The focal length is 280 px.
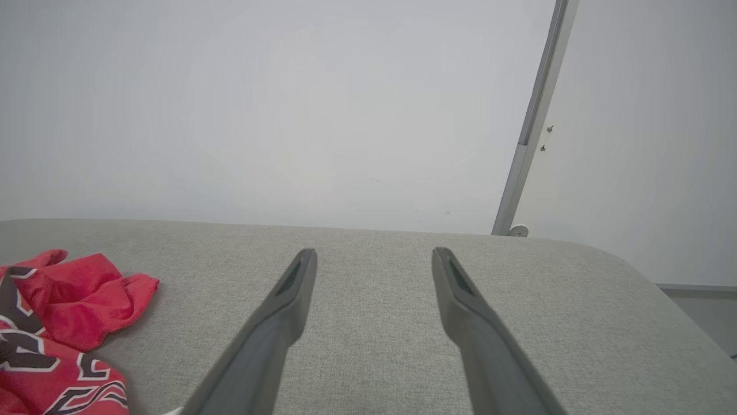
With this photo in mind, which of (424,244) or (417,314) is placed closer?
(417,314)

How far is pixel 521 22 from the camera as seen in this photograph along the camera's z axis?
0.440m

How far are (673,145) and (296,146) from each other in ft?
2.620

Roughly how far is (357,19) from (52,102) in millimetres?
578

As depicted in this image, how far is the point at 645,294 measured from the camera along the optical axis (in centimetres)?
34.5

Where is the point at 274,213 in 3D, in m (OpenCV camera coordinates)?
(-0.200, 0.014, 0.610)

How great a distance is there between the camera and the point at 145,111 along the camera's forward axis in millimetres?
507

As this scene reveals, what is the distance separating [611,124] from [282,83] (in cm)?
65.4

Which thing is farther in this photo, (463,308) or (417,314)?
(417,314)

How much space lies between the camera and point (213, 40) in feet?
1.489

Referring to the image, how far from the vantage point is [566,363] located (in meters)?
0.247

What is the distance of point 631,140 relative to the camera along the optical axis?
59.0 cm

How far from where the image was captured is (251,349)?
68 mm

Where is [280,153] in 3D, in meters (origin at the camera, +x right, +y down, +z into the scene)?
(-0.168, -0.103, 0.546)

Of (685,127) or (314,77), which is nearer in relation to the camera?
(314,77)

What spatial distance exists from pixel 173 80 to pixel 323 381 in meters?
0.532

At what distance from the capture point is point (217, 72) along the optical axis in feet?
1.567

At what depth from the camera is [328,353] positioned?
0.244 meters

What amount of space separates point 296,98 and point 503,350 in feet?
1.675

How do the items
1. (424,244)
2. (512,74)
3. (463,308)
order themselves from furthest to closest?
(512,74)
(424,244)
(463,308)

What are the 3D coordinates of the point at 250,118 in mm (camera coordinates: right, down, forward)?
(-213, -160, 514)

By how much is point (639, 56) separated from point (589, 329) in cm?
54.6

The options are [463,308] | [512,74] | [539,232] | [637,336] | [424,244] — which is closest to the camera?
[463,308]
